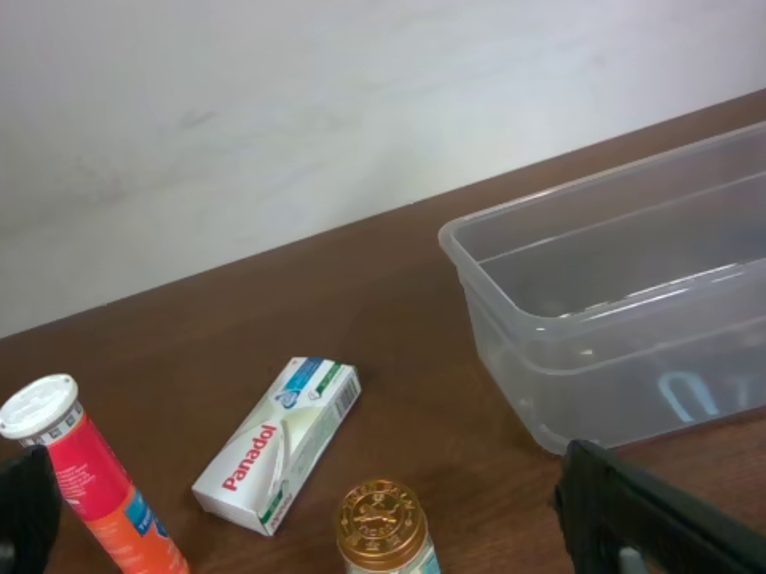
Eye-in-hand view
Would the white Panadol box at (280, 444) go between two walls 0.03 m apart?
no

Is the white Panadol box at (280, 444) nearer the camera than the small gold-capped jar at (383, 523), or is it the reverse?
the small gold-capped jar

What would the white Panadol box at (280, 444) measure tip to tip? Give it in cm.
11.9 cm

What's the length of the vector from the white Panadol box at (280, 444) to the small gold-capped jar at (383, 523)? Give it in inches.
4.1 in

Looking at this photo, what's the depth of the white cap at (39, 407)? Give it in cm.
20.1 cm

